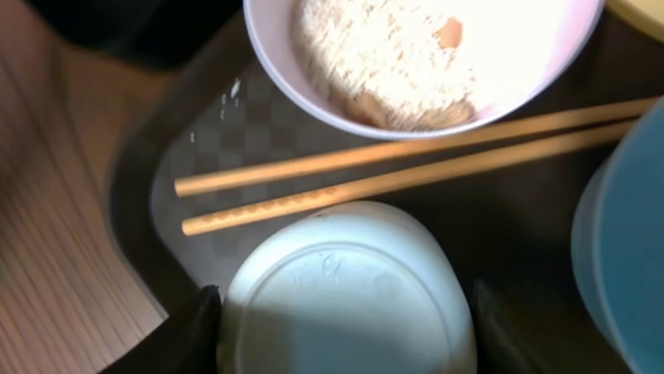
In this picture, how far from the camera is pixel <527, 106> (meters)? Around 0.16m.
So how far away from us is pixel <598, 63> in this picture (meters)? About 0.16m.
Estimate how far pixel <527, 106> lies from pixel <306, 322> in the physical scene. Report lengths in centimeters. I get 13cm.
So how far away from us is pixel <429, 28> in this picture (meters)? 0.16m or so.
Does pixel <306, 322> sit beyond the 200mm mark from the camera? no
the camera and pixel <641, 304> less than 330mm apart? yes
